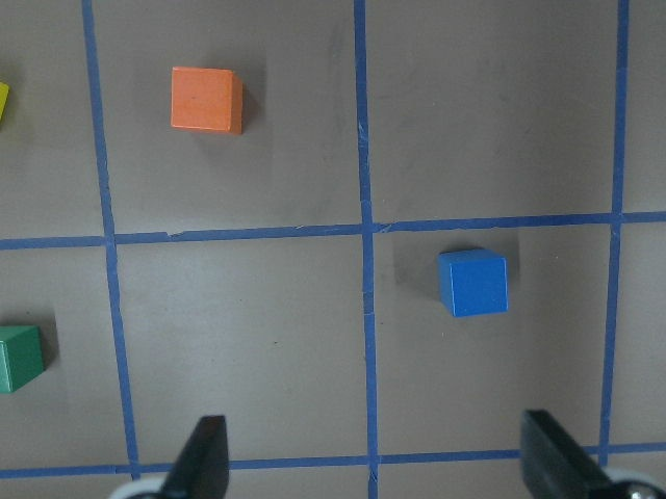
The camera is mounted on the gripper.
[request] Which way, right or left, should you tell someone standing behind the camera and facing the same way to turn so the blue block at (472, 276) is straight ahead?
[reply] right
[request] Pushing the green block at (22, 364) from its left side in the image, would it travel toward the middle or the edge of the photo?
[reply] the middle
